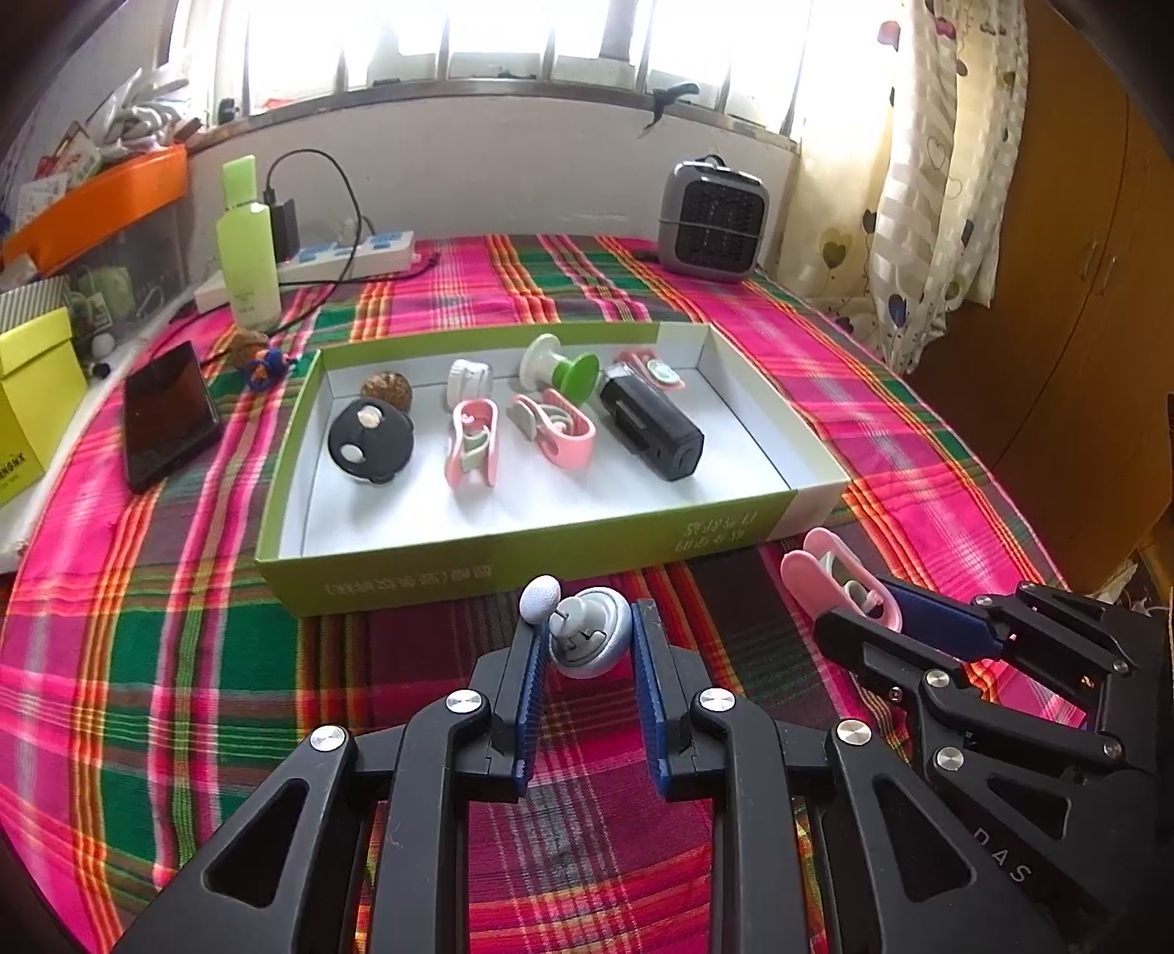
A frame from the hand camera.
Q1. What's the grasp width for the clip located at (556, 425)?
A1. 27 mm

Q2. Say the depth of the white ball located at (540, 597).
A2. 106 mm

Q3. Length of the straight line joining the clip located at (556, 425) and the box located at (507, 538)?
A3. 83 mm

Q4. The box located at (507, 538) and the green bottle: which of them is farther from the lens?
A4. The green bottle

